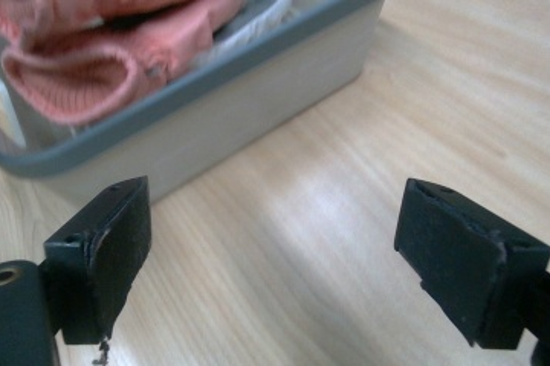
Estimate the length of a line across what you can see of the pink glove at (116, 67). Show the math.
True size ≈ 12.7 cm
Endpoints: (19, 92), (212, 43)
Size in pixels = √((212 − 19)² + (92 − 43)²) = 199 px
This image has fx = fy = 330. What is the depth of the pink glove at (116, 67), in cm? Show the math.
Depth = focal length × true size / size in pixels = 330 × 12.7 / 199 = 21.1 cm
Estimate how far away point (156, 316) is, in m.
0.194
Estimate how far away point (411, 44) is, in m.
0.279
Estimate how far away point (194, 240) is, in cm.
21.5
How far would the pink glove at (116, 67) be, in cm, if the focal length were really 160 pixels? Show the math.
Depth = focal length × true size / size in pixels = 160 × 12.7 / 199 = 10.2 cm
